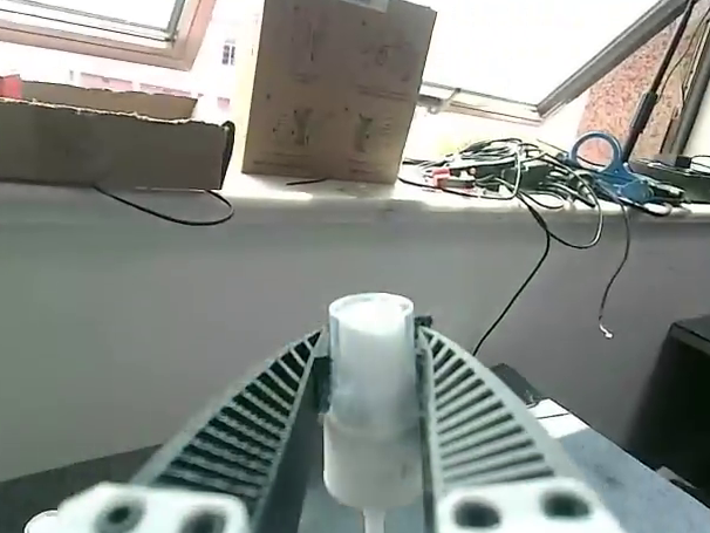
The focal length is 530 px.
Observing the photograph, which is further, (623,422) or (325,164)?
(623,422)

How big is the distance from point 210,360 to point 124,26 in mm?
561

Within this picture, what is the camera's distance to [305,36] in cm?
45.2

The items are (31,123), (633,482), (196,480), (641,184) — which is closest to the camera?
(196,480)

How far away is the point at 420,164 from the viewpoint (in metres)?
0.659

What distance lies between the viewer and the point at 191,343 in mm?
492

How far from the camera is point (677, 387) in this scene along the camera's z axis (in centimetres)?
101.0

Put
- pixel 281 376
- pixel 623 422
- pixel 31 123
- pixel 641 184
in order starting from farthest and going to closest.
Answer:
pixel 623 422 > pixel 641 184 > pixel 31 123 > pixel 281 376

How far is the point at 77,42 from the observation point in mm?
760

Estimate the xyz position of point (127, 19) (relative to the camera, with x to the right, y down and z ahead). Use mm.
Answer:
(-336, -365, 783)

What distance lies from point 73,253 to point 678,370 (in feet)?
3.382

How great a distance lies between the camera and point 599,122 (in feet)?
3.298

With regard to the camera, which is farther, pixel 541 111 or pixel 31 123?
pixel 541 111

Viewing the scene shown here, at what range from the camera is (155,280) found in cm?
45.0

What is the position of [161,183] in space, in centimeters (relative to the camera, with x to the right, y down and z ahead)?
(-13.3, -5.7, 36.3)

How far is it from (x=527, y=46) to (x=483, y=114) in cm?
13.8

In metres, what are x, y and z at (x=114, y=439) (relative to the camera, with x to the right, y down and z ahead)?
(-0.219, 0.158, 0.485)

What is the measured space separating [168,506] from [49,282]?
15.35 inches

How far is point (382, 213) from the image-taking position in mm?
495

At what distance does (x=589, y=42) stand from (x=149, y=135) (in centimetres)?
91.9

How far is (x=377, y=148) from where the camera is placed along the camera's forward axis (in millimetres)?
529

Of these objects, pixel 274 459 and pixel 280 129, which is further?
pixel 280 129

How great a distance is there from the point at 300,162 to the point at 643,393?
0.834 metres
